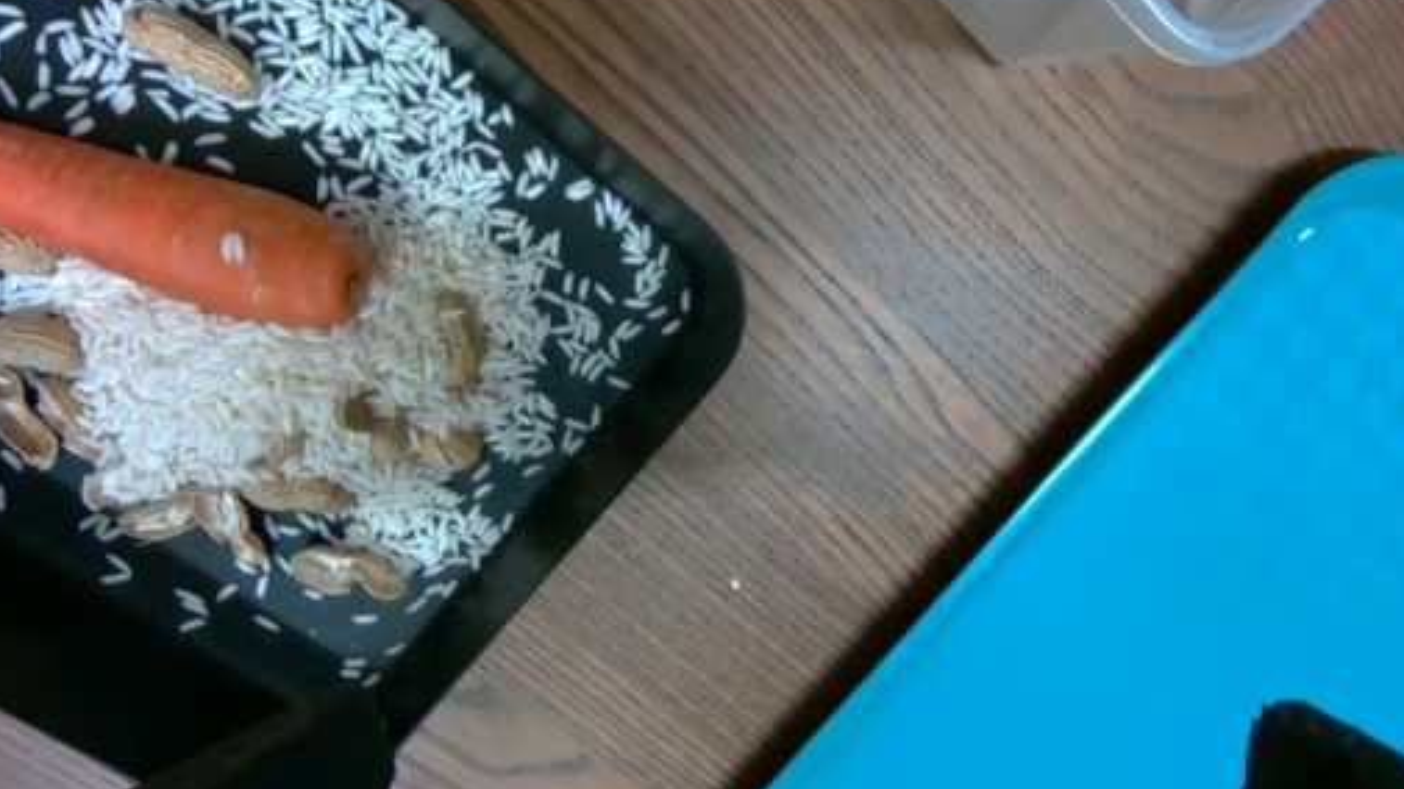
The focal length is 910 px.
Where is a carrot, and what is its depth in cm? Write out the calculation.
Location: (159, 220)
Edge pixels: (122, 276), (153, 163)
Apparent span = √((153 - 122)² + (276 - 163)²) = 117 px
Physical span ≈ 2.6 cm
Depth = focal length × physical span / apparent span = 910 × 2.6 / 117 = 20.2 cm
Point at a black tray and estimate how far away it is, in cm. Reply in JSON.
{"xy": [59, 645], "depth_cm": 22.2}
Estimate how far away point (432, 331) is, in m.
0.229
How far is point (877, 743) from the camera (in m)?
0.289
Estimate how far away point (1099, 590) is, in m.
0.292
